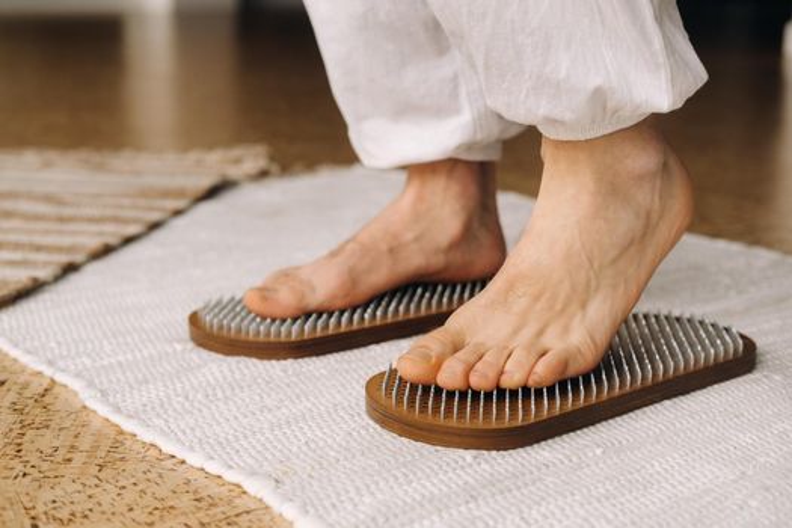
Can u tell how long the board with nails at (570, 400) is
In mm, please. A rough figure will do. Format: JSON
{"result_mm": 250}
